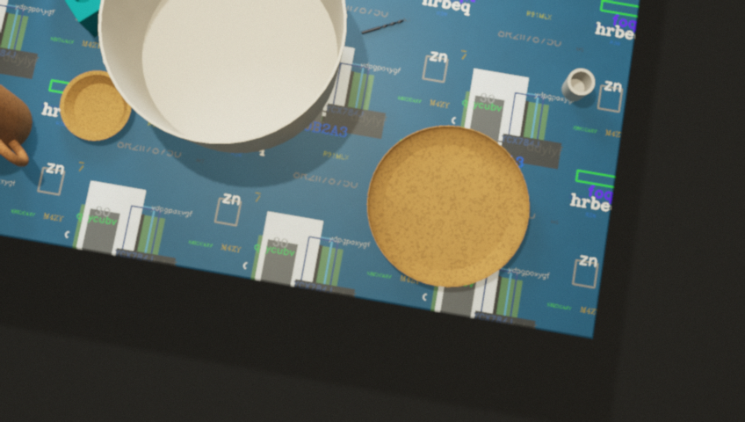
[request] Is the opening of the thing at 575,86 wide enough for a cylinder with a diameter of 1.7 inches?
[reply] nope
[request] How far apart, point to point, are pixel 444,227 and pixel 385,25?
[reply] about 9.7 inches
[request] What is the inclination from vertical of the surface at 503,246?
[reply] about 61 deg
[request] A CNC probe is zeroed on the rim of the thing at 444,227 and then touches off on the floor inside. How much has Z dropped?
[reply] about 0.6 inches
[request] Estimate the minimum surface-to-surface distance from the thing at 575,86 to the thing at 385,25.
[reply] about 7.9 inches
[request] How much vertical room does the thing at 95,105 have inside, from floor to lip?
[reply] about 0.4 inches
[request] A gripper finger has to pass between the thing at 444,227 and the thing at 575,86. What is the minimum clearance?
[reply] about 3.9 inches
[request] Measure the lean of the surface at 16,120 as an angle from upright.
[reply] about 3 deg
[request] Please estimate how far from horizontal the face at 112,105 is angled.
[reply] about 0 deg
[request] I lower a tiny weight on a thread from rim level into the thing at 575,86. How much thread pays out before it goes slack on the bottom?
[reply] about 1.0 inches
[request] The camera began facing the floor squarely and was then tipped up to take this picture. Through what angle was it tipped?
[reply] about 7 deg
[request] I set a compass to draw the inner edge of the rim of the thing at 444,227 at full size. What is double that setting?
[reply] about 7.1 inches
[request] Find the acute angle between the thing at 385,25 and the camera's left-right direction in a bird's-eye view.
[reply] about 17 deg
